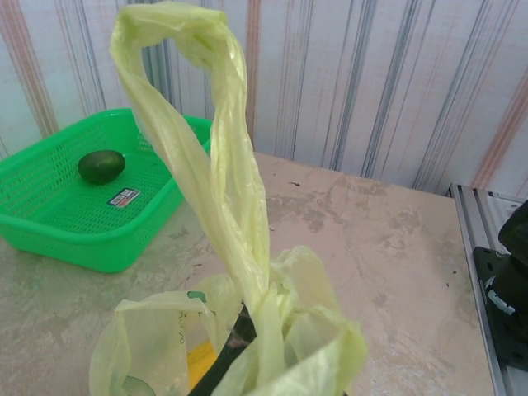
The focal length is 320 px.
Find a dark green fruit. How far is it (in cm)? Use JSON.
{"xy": [100, 167], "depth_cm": 57.1}
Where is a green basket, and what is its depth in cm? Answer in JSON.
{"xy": [58, 216], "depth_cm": 52.0}
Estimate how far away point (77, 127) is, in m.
0.587
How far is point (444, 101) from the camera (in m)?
0.616
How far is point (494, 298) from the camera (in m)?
0.417
